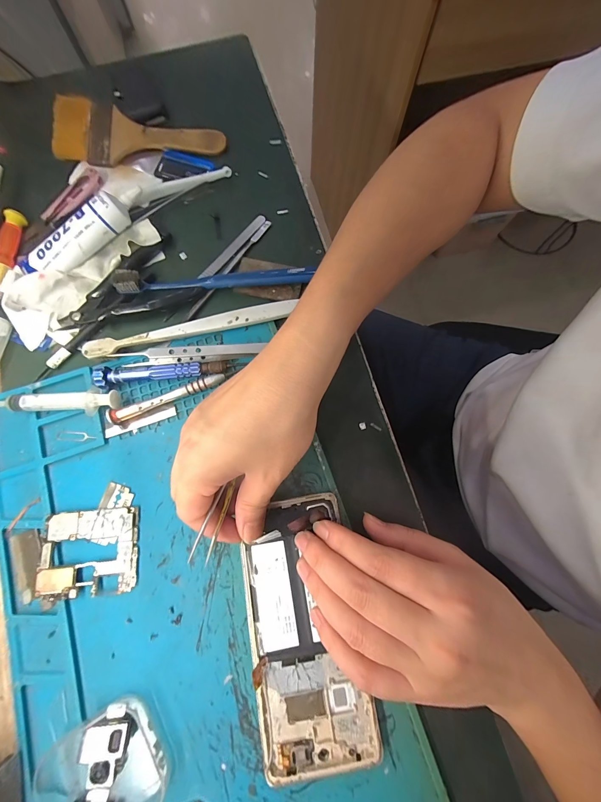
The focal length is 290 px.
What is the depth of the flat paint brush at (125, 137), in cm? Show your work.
Edge pixels: (52, 122), (226, 150)
Actual span across the view ~ 17.7 cm
Apparent span = sqrt((226 - 52)**2 + (150 - 122)**2) = 176 px
Distance = focal length * actual span / apparent span = 290 * 17.7 / 176 = 29.2 cm
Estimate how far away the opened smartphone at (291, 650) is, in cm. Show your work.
Edge pixels: (274, 502), (327, 777)
Actual span across the view ~ 19.1 cm
Apparent span = sqrt((327 - 274)**2 + (777 - 502)**2) = 280 px
Distance = focal length * actual span / apparent span = 290 * 19.1 / 280 = 19.8 cm
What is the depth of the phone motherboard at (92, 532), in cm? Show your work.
Edge pixels: (41, 554), (138, 554)
Actual span across the view ~ 7.1 cm
Apparent span = 138 - 41 = 97 px
Distance = focal length * actual span / apparent span = 290 * 7.1 / 97 = 21.2 cm
